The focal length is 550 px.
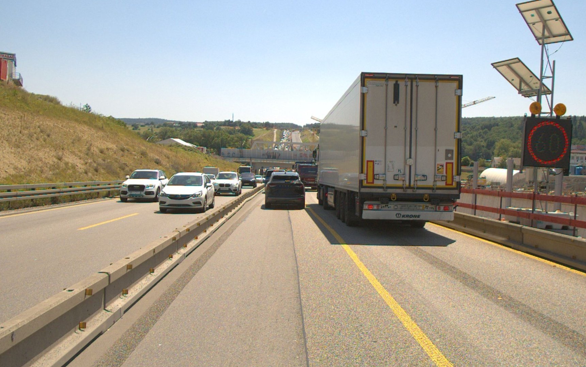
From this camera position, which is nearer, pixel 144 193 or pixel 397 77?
pixel 397 77

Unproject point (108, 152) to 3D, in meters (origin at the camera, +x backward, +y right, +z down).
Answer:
(-56.82, -18.99, -2.99)

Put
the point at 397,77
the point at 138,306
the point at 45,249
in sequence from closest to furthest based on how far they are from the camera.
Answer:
the point at 138,306 → the point at 45,249 → the point at 397,77

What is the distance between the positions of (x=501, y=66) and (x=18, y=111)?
40613 millimetres

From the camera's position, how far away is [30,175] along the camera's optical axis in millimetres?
31778

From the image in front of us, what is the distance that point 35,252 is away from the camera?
10.4 metres

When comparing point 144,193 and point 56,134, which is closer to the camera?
point 144,193

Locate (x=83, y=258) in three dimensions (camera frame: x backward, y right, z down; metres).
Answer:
(-9.70, -3.68, 1.25)

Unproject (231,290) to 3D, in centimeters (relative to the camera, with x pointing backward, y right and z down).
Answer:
(-721, -81, 133)

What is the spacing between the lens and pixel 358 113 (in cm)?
1426

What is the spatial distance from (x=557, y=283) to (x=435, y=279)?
71.3 inches

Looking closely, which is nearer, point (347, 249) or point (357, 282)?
point (357, 282)

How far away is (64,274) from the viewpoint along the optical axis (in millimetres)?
8156

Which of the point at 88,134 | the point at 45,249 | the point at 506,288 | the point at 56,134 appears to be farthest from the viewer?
the point at 88,134

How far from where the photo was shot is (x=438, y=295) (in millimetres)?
7223

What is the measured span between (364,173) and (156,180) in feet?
58.9

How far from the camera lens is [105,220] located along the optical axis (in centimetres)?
1720

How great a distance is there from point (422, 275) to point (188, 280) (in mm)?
3569

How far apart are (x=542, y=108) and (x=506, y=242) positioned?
16.9 ft

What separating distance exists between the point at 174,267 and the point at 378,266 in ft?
11.1

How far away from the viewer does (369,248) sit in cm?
1152

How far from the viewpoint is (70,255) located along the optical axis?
1009 cm

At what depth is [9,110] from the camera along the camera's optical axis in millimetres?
43456
